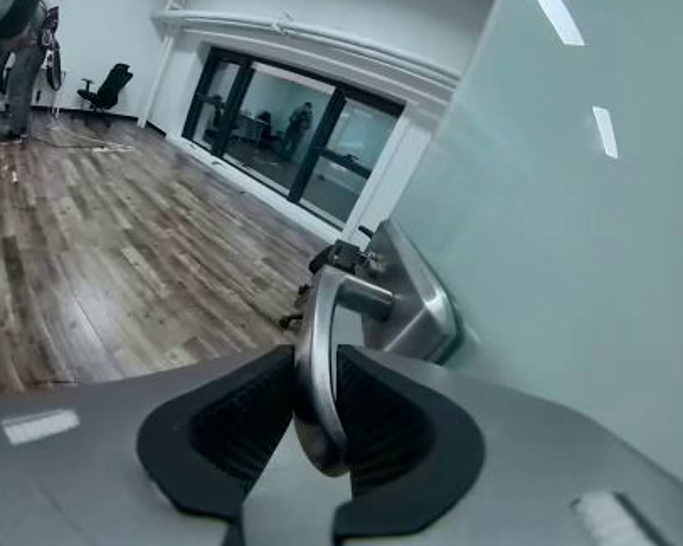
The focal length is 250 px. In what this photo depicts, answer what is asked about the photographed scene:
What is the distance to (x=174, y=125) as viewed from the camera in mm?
2382

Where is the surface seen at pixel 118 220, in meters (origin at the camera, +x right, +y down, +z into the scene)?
(-1.321, -0.265, 1.161)

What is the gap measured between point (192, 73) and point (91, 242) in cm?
263.0

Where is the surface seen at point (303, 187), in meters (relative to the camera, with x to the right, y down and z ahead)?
(-0.390, -0.886, 2.488)

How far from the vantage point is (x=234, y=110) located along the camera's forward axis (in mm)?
2444

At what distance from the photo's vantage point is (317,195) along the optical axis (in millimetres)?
2552

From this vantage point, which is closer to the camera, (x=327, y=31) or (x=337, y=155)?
(x=327, y=31)

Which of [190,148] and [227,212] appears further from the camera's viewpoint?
[190,148]

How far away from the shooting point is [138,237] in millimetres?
1180

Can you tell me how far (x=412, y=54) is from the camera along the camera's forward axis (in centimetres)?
151.6

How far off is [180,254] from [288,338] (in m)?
0.777

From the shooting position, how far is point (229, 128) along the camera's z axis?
252.6cm

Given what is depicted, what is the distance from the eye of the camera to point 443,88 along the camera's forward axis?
167.1 centimetres

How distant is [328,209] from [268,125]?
1257 mm

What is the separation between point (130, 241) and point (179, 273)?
0.357 m

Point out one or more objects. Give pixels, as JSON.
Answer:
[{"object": "backplate", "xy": [421, 309]}]

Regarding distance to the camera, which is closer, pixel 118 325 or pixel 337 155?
pixel 118 325

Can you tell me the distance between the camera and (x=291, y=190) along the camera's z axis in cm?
250.3
